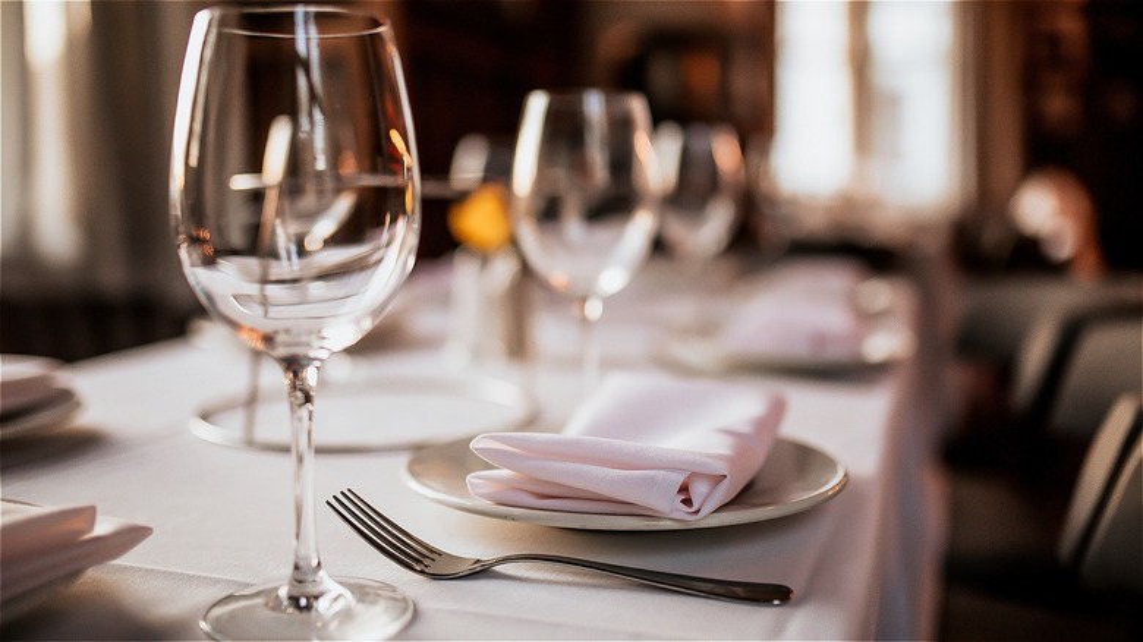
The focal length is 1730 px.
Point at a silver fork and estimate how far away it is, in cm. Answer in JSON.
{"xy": [462, 567], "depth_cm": 67.2}
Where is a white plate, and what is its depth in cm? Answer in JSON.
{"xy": [756, 503], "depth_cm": 71.1}
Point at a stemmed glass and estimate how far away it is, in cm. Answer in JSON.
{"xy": [585, 198], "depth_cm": 100.2}
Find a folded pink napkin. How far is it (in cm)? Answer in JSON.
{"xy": [638, 450], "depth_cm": 69.5}
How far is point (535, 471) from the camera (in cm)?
69.4
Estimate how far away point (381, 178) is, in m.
0.650
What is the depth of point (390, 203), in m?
0.653
